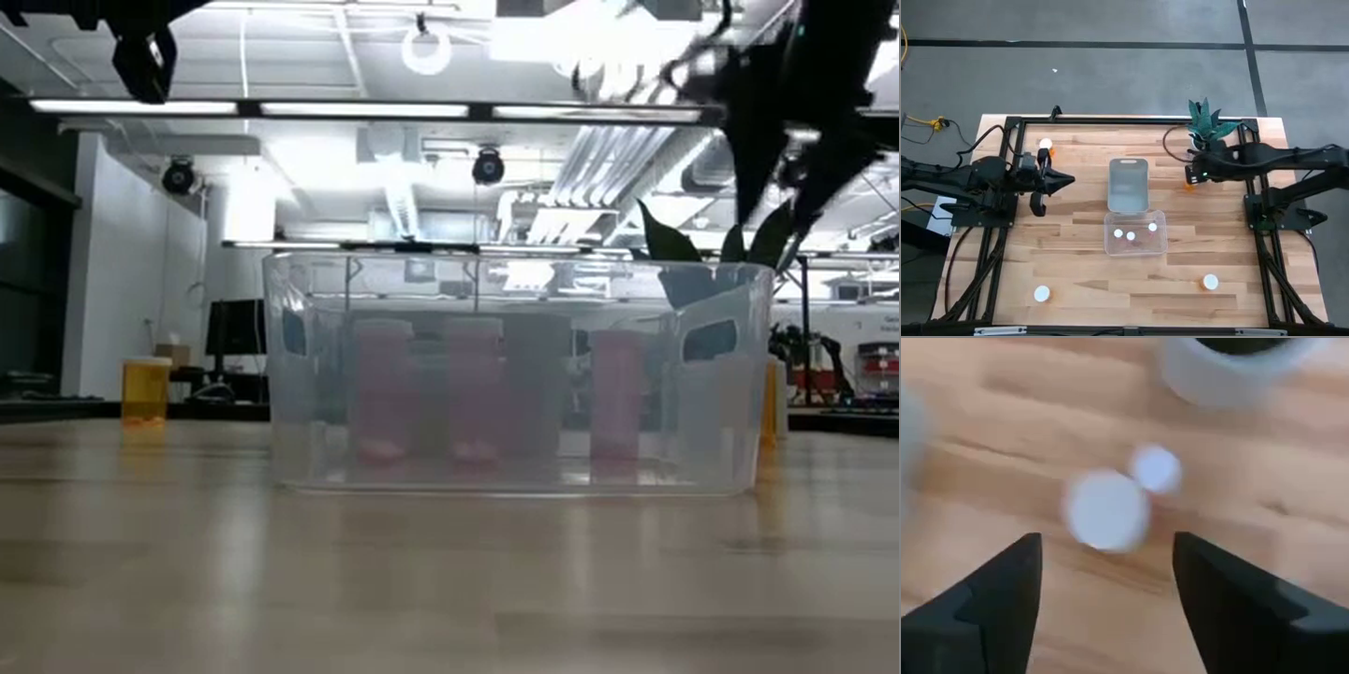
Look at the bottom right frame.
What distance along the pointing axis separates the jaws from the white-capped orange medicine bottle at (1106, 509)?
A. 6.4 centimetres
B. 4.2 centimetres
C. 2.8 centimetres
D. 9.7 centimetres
D
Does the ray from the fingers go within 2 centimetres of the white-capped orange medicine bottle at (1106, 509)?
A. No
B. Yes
A
